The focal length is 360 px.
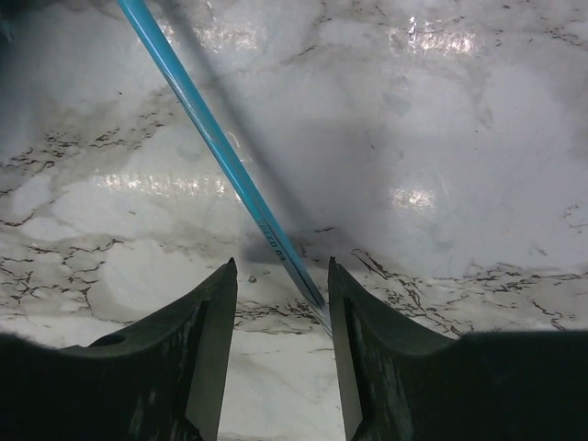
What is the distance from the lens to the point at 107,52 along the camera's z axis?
0.13 meters

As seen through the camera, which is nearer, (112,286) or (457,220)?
(457,220)

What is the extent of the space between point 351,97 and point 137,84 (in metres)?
0.08

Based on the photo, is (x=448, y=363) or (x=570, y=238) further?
(x=570, y=238)

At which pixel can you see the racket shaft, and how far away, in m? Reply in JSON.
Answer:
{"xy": [220, 152], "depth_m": 0.127}

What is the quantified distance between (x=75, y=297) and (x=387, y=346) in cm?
17.6

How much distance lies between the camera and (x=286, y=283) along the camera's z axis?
163mm

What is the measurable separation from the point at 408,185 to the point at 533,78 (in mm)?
52

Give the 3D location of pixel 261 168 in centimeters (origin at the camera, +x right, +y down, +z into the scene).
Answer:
(-1.4, -2.1, 13.9)

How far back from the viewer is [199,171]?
143mm

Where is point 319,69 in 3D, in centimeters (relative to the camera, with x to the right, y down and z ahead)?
(0.8, -5.1, 12.1)

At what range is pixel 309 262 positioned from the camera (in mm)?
157

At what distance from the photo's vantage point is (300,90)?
0.409 ft

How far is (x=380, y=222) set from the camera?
14.5cm

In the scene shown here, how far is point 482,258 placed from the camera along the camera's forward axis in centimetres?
14.7

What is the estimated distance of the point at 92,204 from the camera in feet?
0.51

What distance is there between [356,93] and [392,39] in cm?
1.9

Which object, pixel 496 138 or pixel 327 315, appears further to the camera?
pixel 327 315
